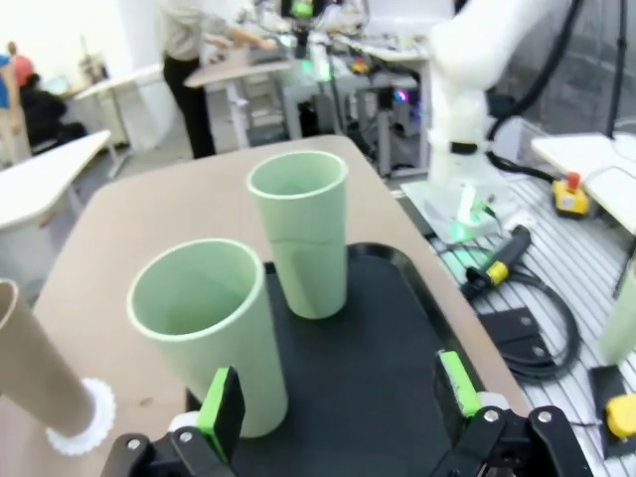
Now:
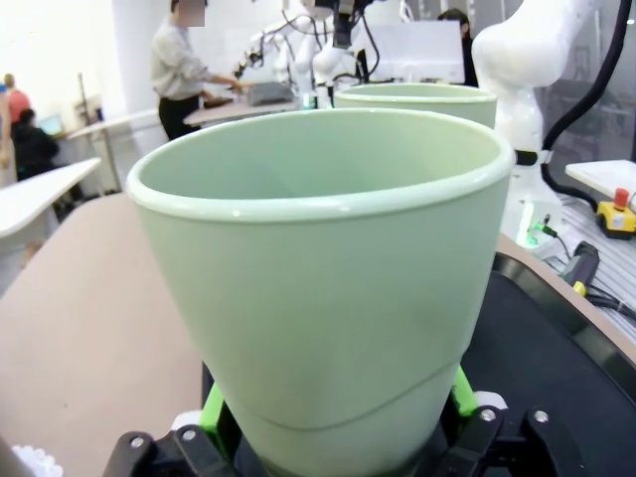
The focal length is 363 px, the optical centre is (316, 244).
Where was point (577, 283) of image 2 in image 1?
[498, 265]
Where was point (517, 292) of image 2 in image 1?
[398, 281]
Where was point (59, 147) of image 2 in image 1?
[66, 107]
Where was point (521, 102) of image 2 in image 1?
[465, 98]
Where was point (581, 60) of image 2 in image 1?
[585, 19]
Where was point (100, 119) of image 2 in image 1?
[106, 77]
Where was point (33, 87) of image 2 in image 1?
[37, 52]
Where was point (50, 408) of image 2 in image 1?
[97, 356]
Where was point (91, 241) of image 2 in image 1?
[111, 229]
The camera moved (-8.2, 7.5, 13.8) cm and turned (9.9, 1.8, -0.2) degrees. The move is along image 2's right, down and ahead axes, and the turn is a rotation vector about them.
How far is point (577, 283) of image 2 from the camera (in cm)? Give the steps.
Match in image 1: (498, 265)
Lens distortion: too large to triangulate
Estimated depth ≈ 41.5 cm
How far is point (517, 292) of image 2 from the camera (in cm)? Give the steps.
Match in image 1: (398, 281)
Lens distortion: too large to triangulate
Estimated depth ≈ 26.4 cm
